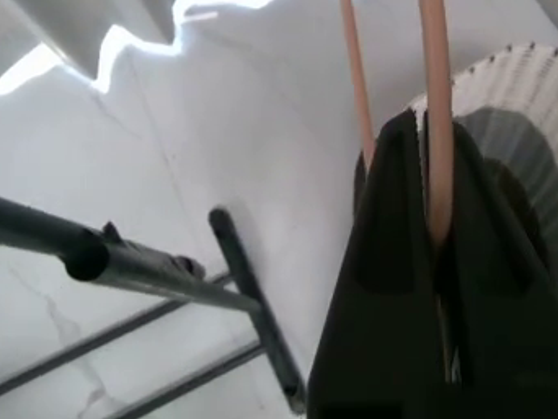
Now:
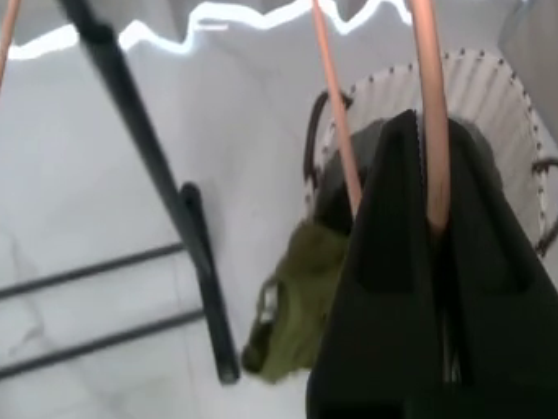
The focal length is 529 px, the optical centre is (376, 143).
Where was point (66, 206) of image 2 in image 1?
hidden
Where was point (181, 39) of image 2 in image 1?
[170, 39]
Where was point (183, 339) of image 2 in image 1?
[249, 377]
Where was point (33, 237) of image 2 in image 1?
[67, 294]
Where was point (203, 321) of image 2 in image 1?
[263, 355]
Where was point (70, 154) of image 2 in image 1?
[82, 195]
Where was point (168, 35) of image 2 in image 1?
[153, 36]
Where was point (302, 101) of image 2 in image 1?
[318, 88]
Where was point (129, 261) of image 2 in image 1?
[172, 303]
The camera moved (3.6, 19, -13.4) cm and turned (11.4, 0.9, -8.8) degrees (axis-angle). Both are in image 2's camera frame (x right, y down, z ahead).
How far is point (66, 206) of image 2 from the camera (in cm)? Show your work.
Match in image 1: hidden, so can't triangulate
Depth ≈ 107.2 cm
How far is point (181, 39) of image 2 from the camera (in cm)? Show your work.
Match in image 1: (170, 39)
Lens distortion: small
Corrected for the turn = (170, 39) rotated by (-11.4, -0.9, 8.8) degrees = (176, 115)
Parallax in y = 115 − 39 = 76 px
Pixels from centre = 115 − 143 = -28 px
Depth = (focal length × move down − pixels from centre × move ahead) ÷ parallax = (529 × 19 − (-28) × (-13.4)) ÷ 76 = (10051 − 375.2) ÷ 76 = 9675.8 ÷ 76 = 127.3 cm
